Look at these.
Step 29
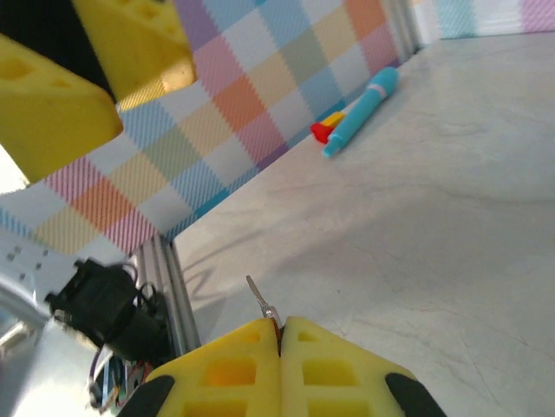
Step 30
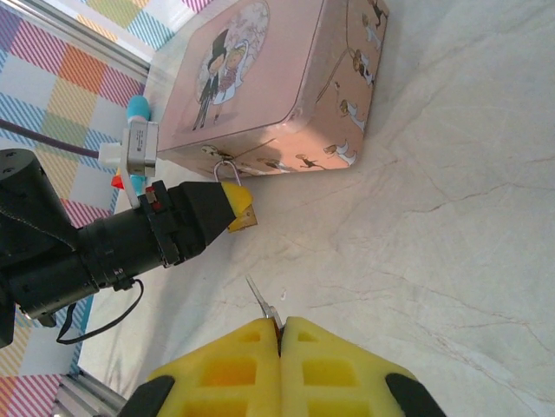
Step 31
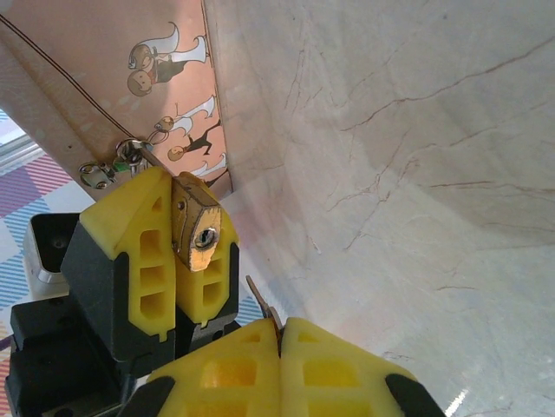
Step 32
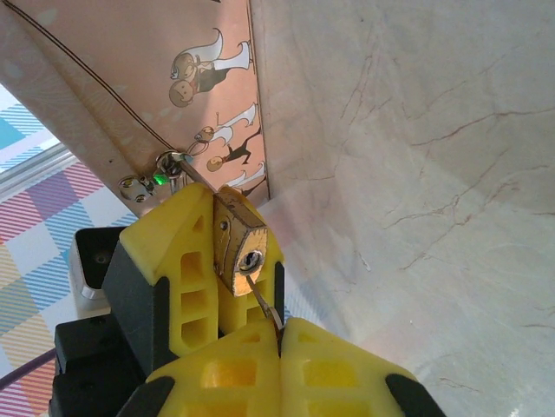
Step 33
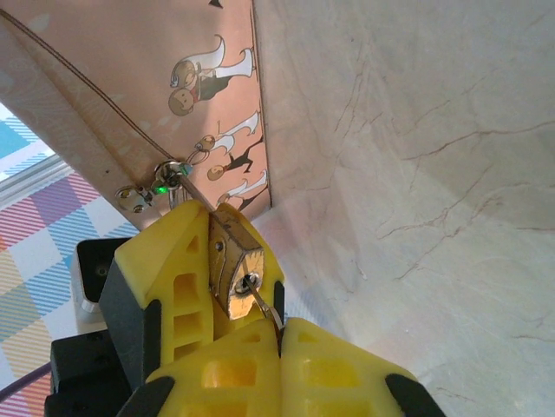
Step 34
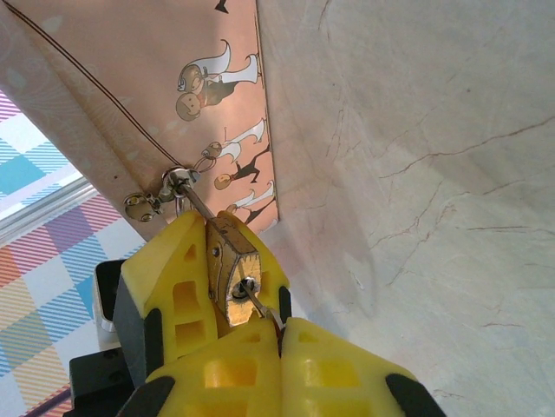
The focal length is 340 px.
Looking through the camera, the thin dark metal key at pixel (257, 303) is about 0.12 m away.
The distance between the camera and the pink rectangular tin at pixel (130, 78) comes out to 0.12 m.
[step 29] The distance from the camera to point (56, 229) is 0.67 m.
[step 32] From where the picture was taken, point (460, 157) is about 0.08 m away.
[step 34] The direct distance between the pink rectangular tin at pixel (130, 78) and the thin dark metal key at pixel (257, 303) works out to 0.09 m.
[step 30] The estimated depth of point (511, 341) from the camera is 0.20 m.
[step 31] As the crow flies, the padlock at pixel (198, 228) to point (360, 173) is 0.06 m.
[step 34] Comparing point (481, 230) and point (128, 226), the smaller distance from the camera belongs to point (481, 230).
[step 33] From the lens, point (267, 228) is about 0.34 m away.
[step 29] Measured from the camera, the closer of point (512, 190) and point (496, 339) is point (496, 339).
